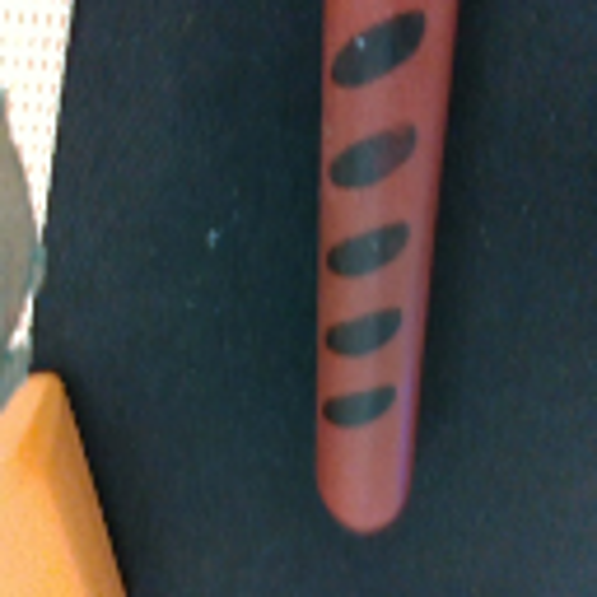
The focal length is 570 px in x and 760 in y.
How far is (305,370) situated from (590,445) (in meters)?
0.06

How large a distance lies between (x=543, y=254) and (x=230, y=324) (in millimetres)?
58

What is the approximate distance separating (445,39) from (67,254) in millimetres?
71

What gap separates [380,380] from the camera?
0.315ft

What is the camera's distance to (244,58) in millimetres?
91

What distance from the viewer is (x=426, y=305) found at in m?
0.10

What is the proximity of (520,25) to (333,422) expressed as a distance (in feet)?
0.19

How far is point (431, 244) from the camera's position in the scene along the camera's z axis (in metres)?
0.09

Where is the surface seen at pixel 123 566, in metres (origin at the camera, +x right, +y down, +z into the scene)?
(-0.041, 0.046, 0.135)

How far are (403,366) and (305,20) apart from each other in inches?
1.77

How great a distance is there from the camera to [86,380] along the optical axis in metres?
0.12

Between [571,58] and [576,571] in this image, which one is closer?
[571,58]

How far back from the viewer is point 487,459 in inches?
4.70

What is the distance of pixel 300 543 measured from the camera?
130mm

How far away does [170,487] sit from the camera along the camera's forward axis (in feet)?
0.41

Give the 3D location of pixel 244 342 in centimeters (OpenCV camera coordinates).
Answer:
(-1.0, 0.6, 11.1)

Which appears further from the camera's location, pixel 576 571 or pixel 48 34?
pixel 576 571

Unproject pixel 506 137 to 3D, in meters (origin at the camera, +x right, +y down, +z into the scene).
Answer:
(0.035, -0.021, 0.095)

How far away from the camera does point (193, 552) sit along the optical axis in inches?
5.22
